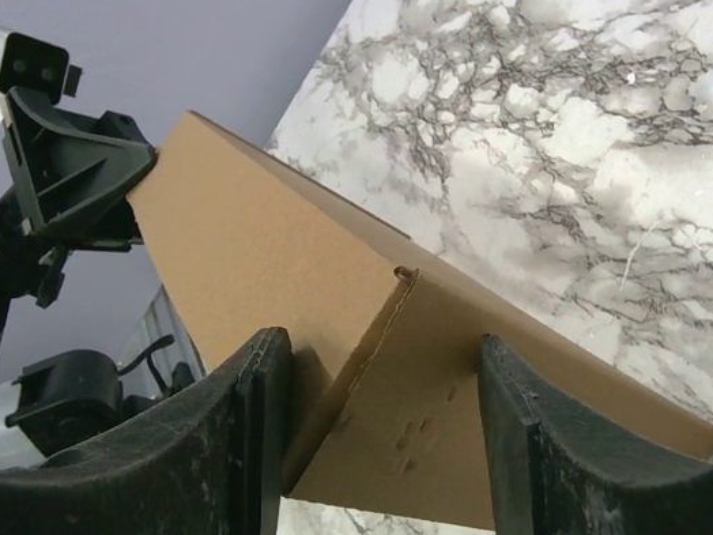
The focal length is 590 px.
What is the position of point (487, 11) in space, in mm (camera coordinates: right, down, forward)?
(99, -191, 434)

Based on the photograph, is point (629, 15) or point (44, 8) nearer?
point (629, 15)

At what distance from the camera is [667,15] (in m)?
0.303

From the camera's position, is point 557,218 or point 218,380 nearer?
point 218,380

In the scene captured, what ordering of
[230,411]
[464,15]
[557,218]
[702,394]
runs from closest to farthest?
[230,411], [702,394], [557,218], [464,15]

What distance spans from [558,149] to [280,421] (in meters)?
0.269

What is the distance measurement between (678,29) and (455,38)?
0.192 m

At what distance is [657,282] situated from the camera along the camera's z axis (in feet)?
0.846

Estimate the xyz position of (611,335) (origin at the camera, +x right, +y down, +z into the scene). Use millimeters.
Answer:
(120, 32, 268)

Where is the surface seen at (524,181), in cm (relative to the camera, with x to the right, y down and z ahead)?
(10.1, -5.1, 34.5)

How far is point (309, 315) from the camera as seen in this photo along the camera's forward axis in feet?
0.461

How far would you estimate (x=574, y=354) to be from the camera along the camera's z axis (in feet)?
0.519

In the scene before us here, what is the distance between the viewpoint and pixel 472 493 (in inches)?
6.13

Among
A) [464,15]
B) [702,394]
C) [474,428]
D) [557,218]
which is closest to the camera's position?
[474,428]

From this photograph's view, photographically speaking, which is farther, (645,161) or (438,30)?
(438,30)

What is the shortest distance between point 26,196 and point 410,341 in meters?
0.310

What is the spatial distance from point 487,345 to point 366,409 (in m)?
0.030

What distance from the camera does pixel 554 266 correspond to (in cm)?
30.8

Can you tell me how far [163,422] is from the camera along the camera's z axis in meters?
0.091

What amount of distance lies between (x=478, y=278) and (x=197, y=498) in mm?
289

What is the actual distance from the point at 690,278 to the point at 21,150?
36.7 cm

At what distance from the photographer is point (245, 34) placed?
29.14 inches

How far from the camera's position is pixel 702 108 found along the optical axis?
268 mm
